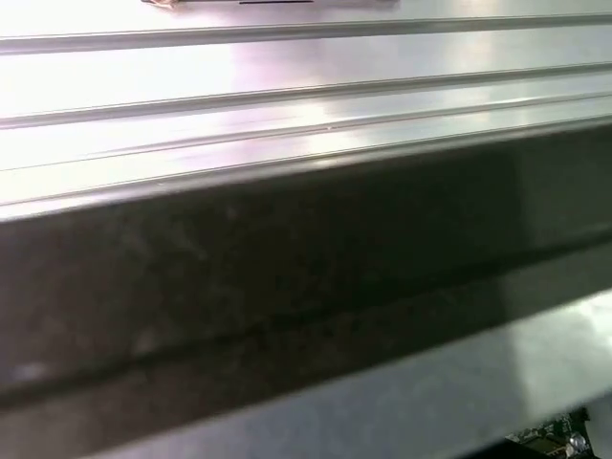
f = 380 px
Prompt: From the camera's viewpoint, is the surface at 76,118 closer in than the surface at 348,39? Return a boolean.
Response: True

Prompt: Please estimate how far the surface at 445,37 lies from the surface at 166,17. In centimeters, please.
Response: About 16.4 cm

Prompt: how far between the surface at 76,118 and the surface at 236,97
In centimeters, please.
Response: About 7.7 cm

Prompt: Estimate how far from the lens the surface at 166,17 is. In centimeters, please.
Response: About 19.4 cm

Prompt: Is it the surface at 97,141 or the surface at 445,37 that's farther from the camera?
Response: The surface at 445,37

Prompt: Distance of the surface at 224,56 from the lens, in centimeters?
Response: About 19.8 cm

